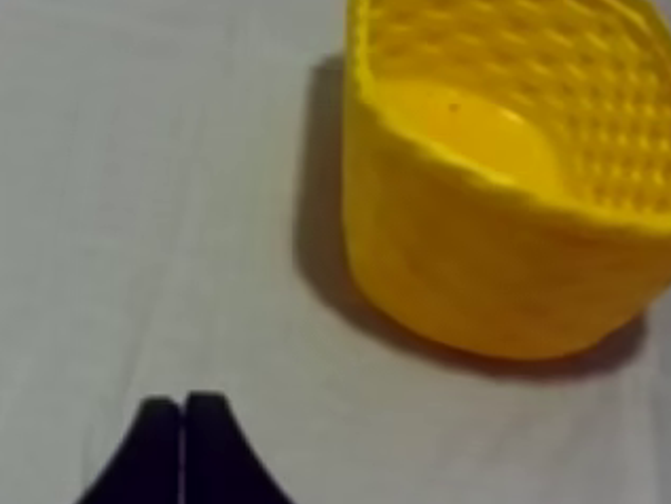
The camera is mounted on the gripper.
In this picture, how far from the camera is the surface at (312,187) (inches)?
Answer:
15.5 inches
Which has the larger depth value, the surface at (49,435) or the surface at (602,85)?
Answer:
The surface at (602,85)
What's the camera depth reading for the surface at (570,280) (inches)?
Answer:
11.7 inches
